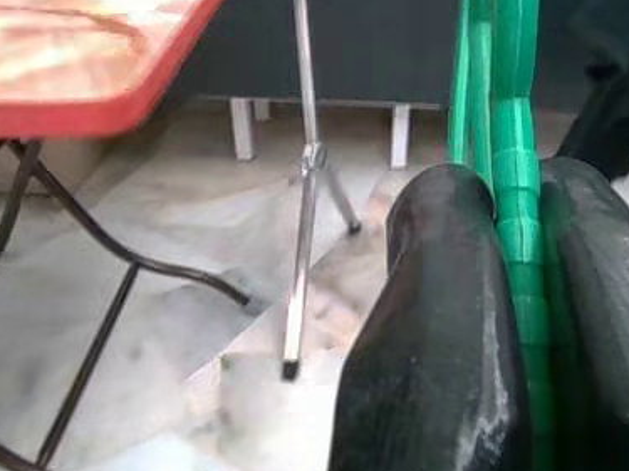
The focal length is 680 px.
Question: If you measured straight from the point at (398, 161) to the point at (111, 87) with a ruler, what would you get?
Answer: That's roughly 138.9 cm.

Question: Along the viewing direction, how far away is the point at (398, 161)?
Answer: About 170.5 cm from the camera.

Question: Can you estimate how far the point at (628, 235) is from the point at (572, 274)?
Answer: ~0.9 cm

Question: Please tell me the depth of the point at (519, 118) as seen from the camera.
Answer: I'd estimate 9.1 cm.

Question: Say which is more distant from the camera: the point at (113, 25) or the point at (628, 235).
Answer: That would be the point at (113, 25).

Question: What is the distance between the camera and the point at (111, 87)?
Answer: Maybe 35.7 cm.

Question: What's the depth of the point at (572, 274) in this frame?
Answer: Roughly 6.8 cm.

